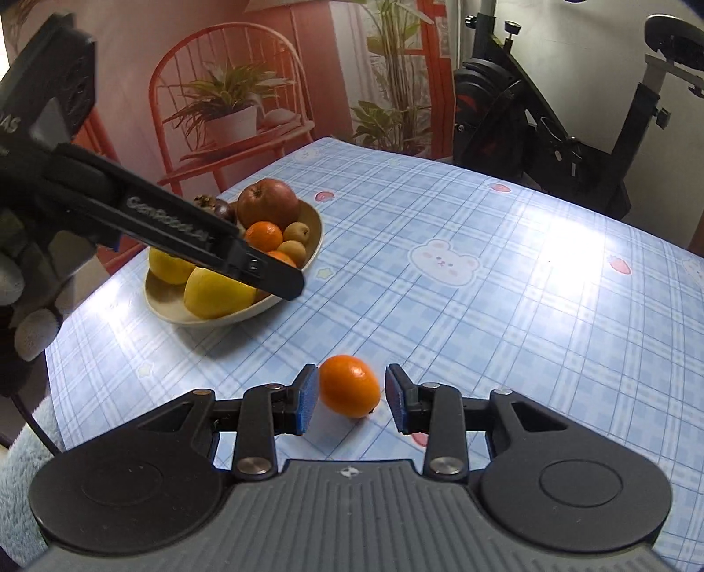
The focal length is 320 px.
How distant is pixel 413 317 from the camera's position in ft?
0.81

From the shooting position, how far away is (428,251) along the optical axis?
0.30 meters

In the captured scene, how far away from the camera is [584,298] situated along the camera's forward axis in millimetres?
227

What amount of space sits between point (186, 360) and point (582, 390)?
12.01 inches

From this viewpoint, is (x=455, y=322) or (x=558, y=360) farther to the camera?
(x=455, y=322)

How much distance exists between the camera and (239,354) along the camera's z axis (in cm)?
24.8

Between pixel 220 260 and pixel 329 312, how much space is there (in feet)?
0.48

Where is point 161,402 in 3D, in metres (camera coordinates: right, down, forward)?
(-0.149, 0.090, 0.224)

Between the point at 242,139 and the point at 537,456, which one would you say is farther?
the point at 242,139

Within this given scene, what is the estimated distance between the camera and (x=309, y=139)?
0.85 metres

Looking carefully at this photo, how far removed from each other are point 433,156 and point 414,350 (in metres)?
1.01

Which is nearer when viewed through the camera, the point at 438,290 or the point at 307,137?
the point at 438,290

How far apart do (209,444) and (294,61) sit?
0.89m

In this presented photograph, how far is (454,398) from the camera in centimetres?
8.7

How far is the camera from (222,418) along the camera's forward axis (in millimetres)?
83

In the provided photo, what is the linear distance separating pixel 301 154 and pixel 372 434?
1.549 ft

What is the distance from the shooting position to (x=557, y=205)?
32.6 centimetres

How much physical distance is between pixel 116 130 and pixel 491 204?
2.703 feet

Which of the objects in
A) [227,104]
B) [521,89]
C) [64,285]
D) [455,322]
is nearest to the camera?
[64,285]

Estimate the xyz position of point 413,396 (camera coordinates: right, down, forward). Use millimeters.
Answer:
(21, 33, 100)

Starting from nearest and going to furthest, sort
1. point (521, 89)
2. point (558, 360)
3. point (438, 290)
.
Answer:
point (558, 360) < point (438, 290) < point (521, 89)

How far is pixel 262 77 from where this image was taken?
2.256ft

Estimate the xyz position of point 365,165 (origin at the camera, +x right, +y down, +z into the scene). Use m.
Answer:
(0.025, -0.180, 0.451)
